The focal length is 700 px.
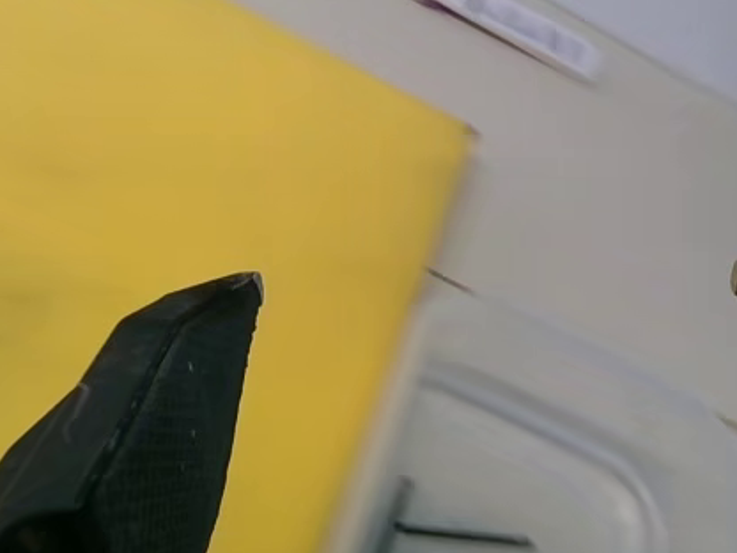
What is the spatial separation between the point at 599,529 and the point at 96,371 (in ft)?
0.821

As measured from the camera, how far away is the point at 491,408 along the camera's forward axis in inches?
11.44

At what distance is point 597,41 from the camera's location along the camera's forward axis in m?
0.566

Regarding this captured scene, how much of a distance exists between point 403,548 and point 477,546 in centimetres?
2.9

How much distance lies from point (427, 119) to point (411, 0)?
0.147 m

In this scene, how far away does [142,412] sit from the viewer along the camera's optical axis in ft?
0.230

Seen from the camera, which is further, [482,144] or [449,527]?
[482,144]

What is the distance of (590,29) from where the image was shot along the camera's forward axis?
57.8cm

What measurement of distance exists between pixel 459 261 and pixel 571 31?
0.322 metres

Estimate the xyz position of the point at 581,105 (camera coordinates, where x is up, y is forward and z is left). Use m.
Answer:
(0.125, 0.488, -0.157)

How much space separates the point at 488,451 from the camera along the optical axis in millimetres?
278

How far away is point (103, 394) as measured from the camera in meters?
0.072

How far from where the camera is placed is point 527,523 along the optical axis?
267mm

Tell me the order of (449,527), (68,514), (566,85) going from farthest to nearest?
(566,85) > (449,527) > (68,514)

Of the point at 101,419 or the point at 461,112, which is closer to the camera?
the point at 101,419

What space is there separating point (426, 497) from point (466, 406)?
4.4 centimetres

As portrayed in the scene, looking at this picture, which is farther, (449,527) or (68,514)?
(449,527)

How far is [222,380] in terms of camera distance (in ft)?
0.302

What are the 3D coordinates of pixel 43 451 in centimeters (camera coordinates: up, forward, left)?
(-1.5, 6.7, 2.9)

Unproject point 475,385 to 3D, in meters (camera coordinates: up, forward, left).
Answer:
(-0.046, 0.297, -0.046)

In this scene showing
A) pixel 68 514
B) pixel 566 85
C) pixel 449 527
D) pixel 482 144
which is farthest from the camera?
pixel 566 85

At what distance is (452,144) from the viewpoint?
14.88 inches
